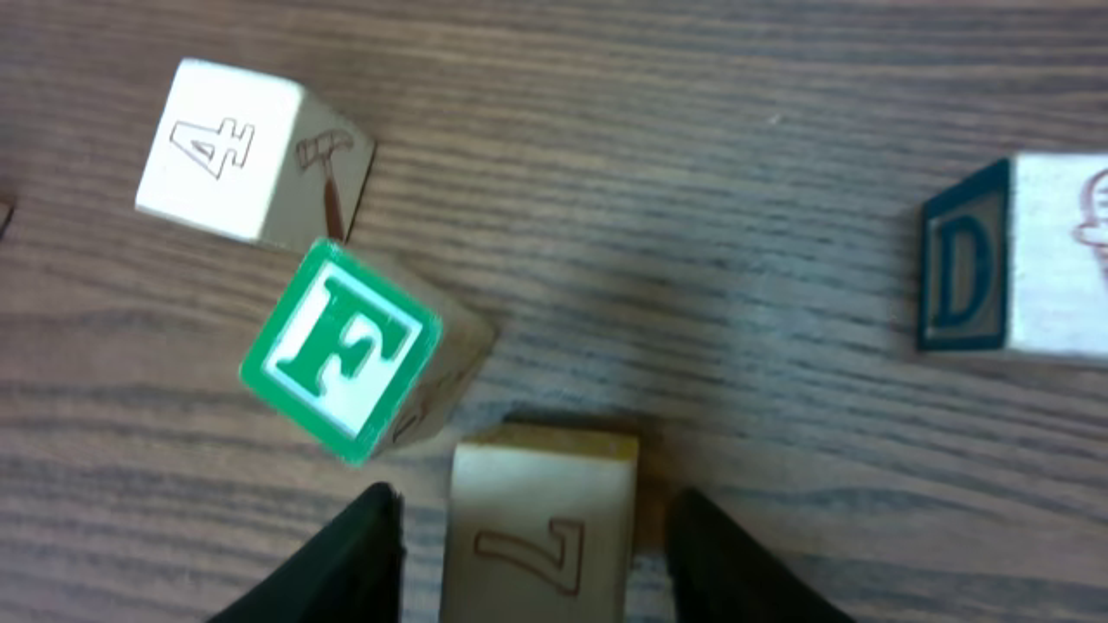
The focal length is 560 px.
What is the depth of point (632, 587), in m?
0.114
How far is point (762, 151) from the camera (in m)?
0.118
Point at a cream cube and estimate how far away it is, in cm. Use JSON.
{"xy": [255, 172], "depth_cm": 10.4}
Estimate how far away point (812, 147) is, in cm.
11.6
